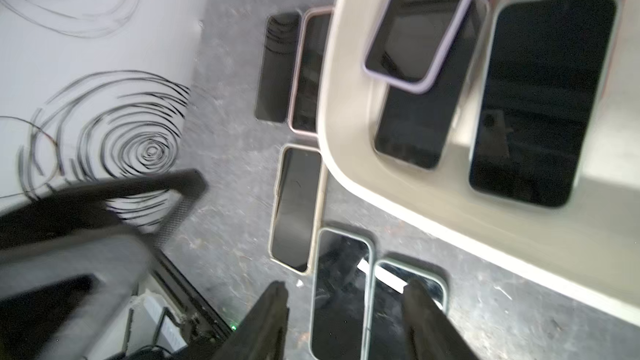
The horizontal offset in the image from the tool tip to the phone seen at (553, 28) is 16.6 cm right.
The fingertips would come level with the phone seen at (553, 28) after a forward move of 15.6 cm.
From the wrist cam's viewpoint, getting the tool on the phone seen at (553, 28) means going up.
